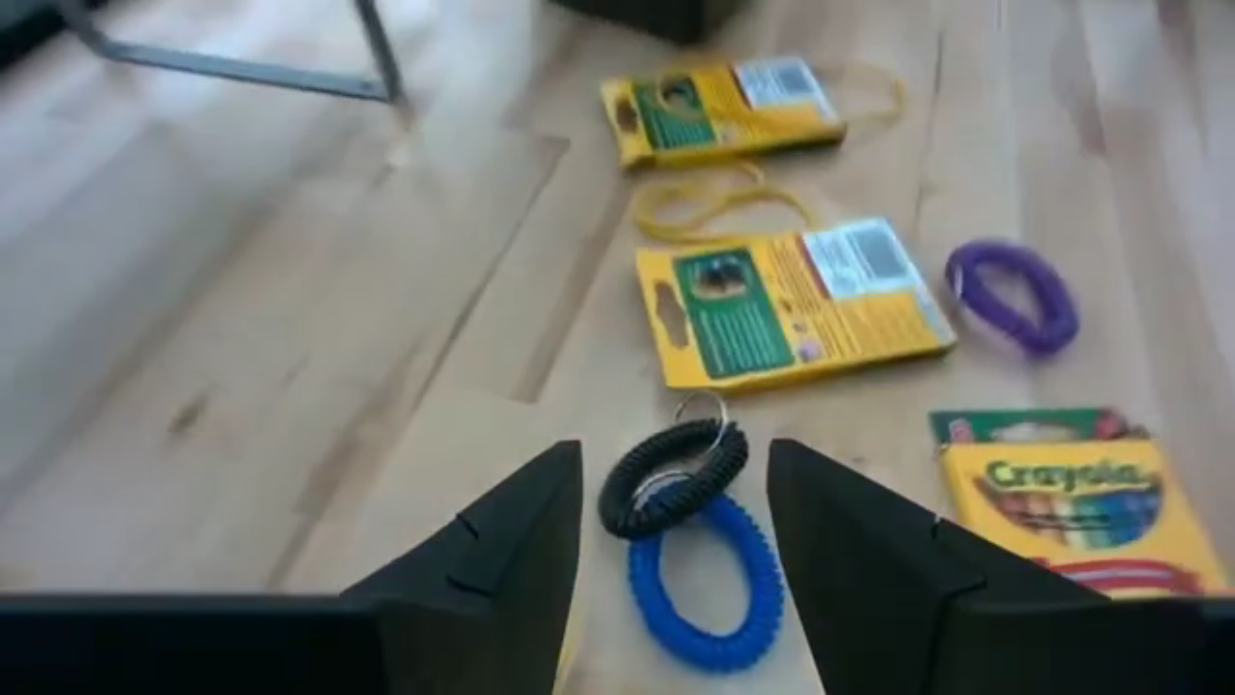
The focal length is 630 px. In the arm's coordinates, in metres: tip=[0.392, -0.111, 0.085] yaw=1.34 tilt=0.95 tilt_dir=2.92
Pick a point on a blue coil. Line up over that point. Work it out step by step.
Blue coil: pixel (714, 653)
Going straight down, the gripper lands at: (660, 594)
Offset right in the image ~ 0.015 m
Offset up in the image ~ -0.016 m
Image right, in the arm's axes = (cos(yaw), sin(yaw)) = (cos(1.34), sin(1.34)) = (0.229, 0.973)
Image up, in the arm's axes = (-sin(yaw), cos(yaw)) = (-0.973, 0.229)
Move = offset right * image right + offset up * image up = 0.015 * (0.229, 0.973) + (-0.016) * (-0.973, 0.229) = (0.019, 0.011) m
Target = tip + move = (0.392, -0.111) + (0.019, 0.011) = (0.411, -0.100) m
Length of the move = sqrt(0.019**2 + 0.011**2) = 0.022 m
Already lined up (within 0.02 m)? 0.022 >= 0.02, so no
